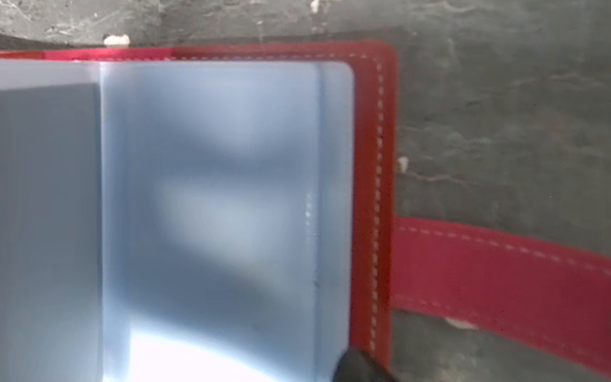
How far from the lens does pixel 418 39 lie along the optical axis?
125 mm

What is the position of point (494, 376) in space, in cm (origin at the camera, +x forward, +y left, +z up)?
(14.2, -4.2, -4.0)

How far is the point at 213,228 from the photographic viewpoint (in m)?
0.122

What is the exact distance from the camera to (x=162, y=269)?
0.407ft

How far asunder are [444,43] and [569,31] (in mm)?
25

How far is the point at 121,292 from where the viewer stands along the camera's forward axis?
0.126m

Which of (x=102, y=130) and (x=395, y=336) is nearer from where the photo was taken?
(x=102, y=130)

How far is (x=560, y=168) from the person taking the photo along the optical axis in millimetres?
131

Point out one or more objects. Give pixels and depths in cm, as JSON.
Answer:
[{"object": "red card holder", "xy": [375, 192], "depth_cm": 12.3}]

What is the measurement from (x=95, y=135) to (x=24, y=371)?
53mm

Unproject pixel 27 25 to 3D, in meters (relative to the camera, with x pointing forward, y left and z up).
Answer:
(0.126, 0.087, 0.048)

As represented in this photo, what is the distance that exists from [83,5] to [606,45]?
131mm

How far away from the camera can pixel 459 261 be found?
12.9cm

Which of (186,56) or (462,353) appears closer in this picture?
(186,56)

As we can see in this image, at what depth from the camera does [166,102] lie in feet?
0.375

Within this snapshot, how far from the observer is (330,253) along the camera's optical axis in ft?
0.407

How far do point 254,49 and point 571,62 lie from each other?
0.234 feet
